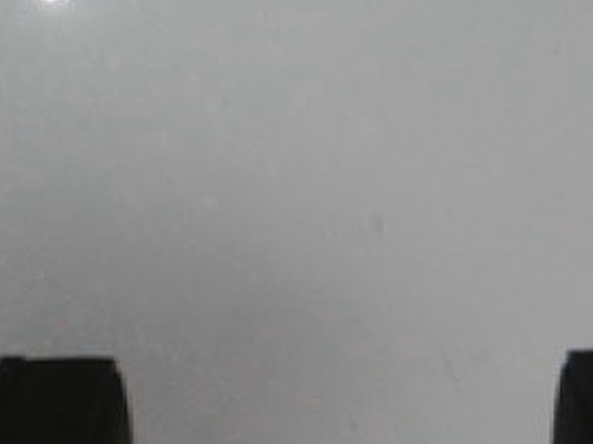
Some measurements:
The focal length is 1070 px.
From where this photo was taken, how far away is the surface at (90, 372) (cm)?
11.0

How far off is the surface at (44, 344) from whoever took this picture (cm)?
38.4

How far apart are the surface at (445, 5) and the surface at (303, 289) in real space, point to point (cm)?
13.2

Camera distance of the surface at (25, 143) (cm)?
40.8

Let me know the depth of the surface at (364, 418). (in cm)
37.8

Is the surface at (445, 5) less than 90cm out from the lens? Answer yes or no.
yes

